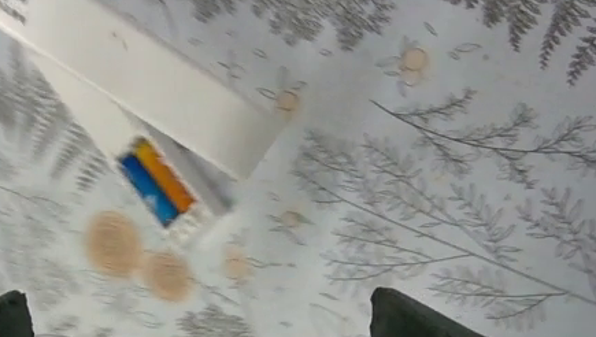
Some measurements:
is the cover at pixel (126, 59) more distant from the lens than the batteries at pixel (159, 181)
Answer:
no
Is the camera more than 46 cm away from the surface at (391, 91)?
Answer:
no
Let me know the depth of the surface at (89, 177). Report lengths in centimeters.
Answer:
33.9 cm
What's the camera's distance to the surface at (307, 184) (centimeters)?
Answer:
29.8 cm
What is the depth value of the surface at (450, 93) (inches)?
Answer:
10.9 in
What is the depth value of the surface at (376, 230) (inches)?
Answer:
11.3 in
